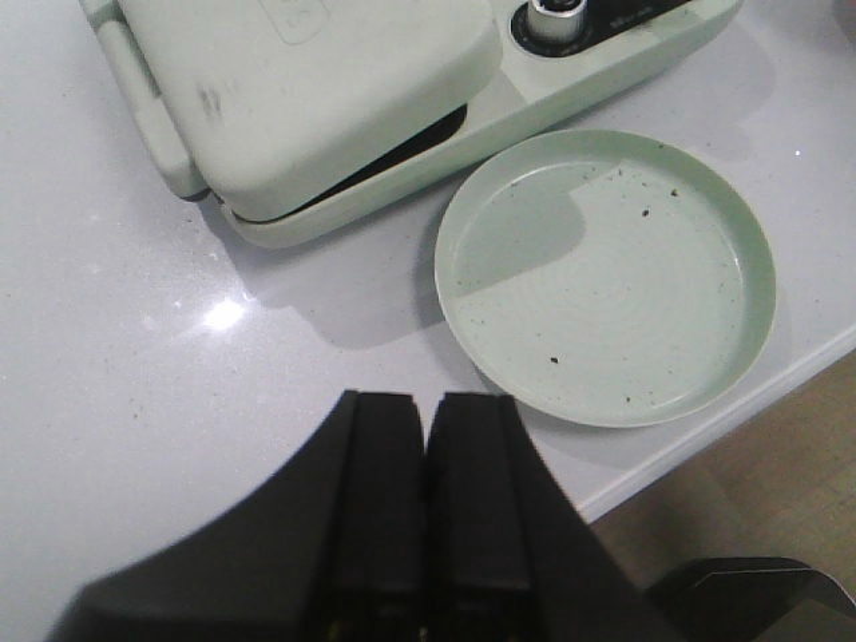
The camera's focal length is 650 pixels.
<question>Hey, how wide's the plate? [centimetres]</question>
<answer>roughly 18.2 cm</answer>
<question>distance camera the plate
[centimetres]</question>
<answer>Approximately 37.7 cm.</answer>
